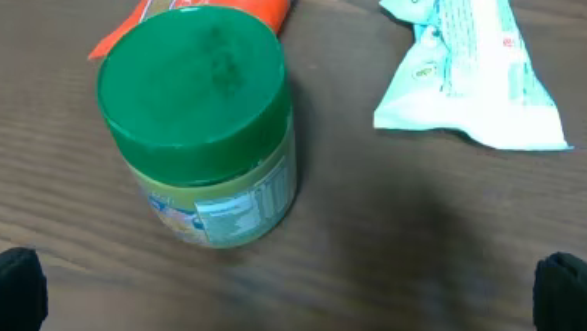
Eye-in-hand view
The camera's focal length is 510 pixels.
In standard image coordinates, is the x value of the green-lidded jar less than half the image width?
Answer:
Yes
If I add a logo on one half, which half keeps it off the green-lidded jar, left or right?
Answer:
Right
